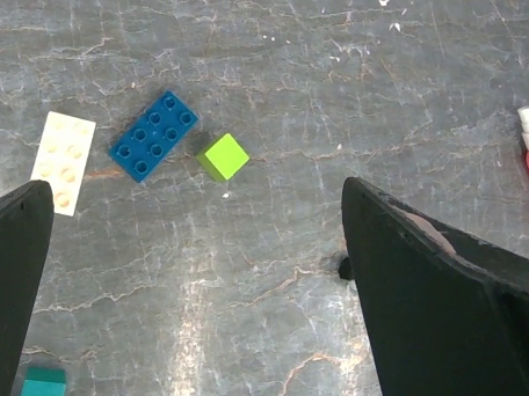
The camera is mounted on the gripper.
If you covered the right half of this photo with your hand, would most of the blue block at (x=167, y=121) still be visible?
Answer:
yes
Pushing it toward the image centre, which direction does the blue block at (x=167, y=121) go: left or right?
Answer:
right
